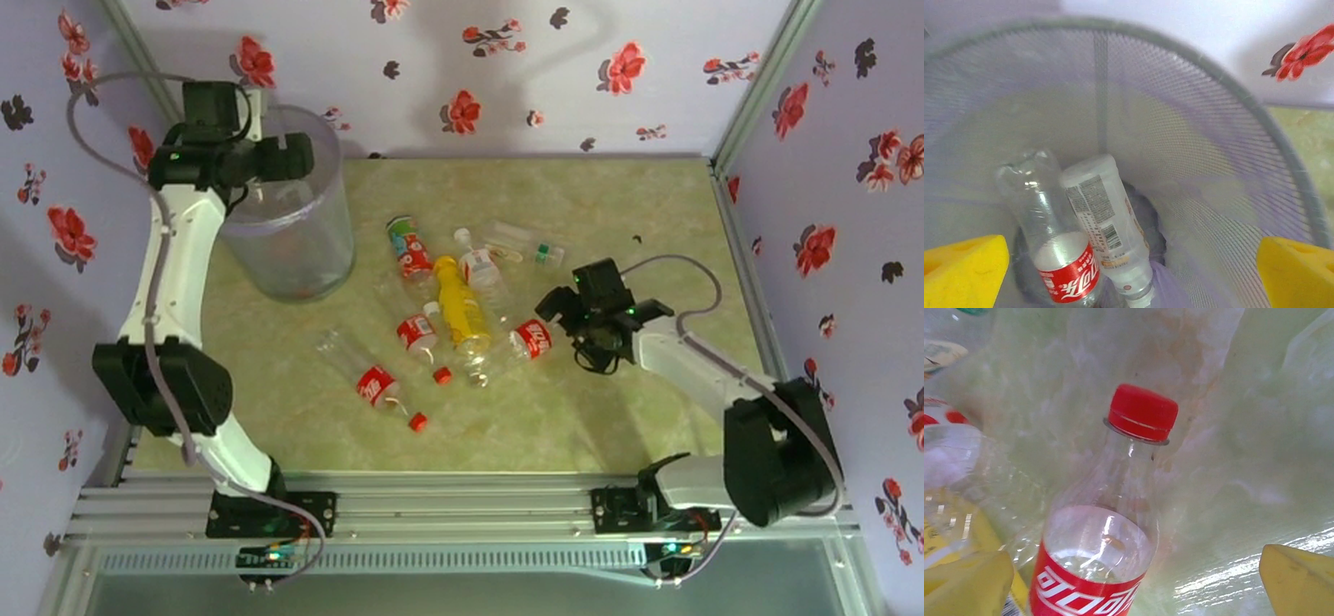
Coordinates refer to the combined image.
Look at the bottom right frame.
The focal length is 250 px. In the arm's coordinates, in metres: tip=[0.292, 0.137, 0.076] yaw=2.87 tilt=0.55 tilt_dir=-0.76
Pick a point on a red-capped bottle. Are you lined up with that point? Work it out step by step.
Red-capped bottle: pixel (1100, 552)
Going straight down, the gripper lands at: (1186, 505)
Gap right in the image ~ -0.025 m
Gap up in the image ~ -0.009 m
Image right, in the arm's axes = (cos(yaw), sin(yaw)) = (cos(2.87), sin(2.87)) = (-0.963, 0.268)
Image up, in the arm's axes = (-sin(yaw), cos(yaw)) = (-0.268, -0.963)
Move = gap right * image right + gap up * image up = -0.025 * (-0.963, 0.268) + (-0.009) * (-0.268, -0.963) = (0.026, 0.002) m
Target = tip + move = (0.292, 0.137) + (0.026, 0.002) = (0.318, 0.139) m
Distance to move = sqrt(0.026**2 + 0.002**2) = 0.026 m
Lined up (within 0.02 m)? 0.026 >= 0.02, so no
